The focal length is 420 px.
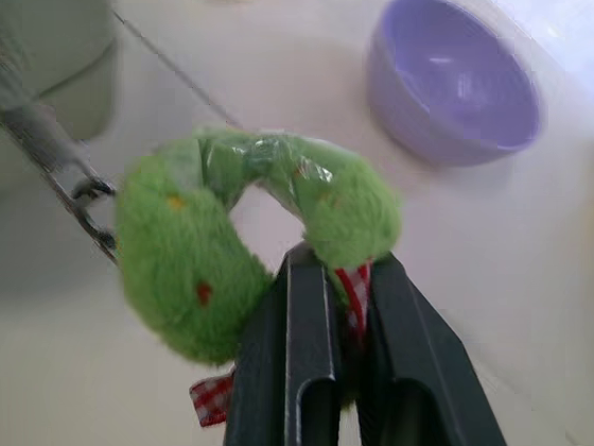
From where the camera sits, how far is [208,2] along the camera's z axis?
31.0 centimetres

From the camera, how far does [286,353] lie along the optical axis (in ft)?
0.20

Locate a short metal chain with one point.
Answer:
(66, 172)

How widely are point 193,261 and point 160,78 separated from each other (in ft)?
0.70

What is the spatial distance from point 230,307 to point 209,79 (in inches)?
9.11

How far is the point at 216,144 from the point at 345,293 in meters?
0.04

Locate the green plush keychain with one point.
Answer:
[242, 236]

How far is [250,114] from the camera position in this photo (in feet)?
0.91

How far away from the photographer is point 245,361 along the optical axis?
0.198 ft

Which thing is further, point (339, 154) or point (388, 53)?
point (388, 53)

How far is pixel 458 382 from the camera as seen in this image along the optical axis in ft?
0.20

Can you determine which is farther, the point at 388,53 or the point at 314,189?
the point at 388,53

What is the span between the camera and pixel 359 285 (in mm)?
72

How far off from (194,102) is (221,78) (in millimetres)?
34

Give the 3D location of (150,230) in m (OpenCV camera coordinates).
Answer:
(-0.027, 0.001, 0.076)

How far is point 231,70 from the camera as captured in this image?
0.29 meters

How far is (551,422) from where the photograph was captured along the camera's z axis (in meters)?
0.28

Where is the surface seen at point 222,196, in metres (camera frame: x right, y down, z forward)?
(-0.016, -0.006, 0.090)
